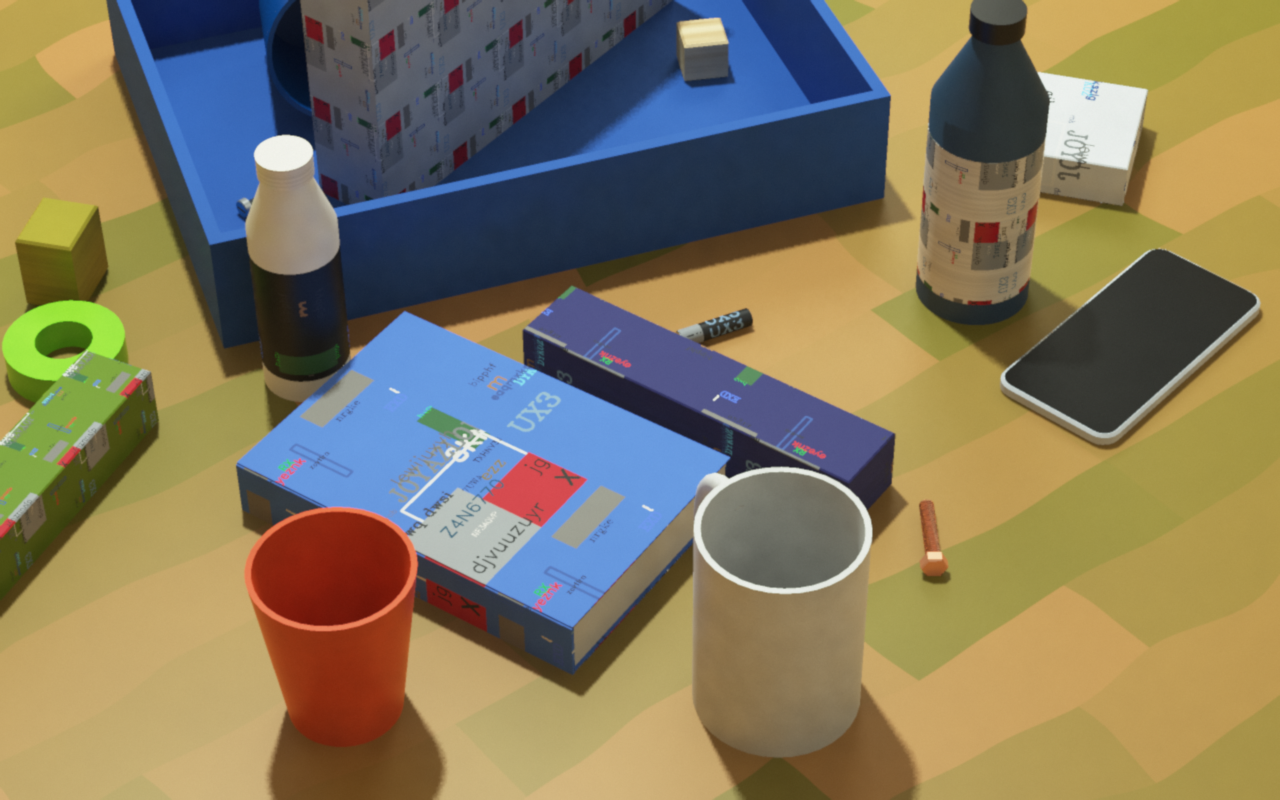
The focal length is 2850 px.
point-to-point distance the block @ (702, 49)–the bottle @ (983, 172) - 1 foot
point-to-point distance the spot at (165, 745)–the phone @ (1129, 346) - 2 feet
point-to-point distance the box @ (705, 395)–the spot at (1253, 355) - 1 foot
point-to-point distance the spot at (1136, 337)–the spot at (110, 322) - 2 feet
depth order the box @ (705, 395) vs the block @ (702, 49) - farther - the block
